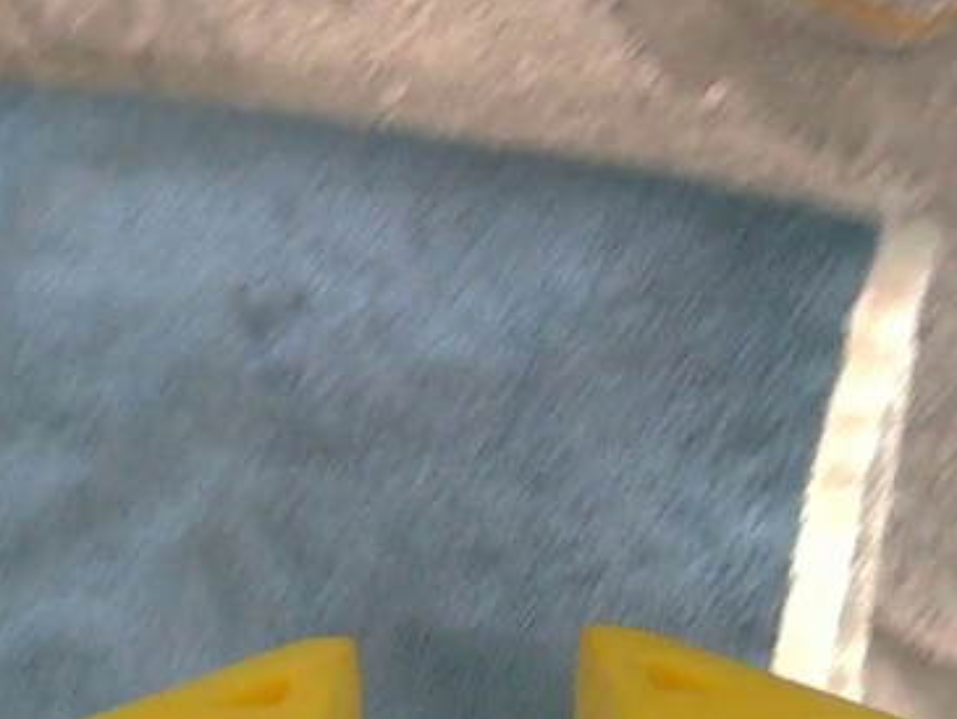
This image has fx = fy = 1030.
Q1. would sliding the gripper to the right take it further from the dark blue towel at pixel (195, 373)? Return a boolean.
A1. True

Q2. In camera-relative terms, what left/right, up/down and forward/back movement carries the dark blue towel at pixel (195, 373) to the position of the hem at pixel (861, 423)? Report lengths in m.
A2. right 0.094, down 0.004, back 0.033

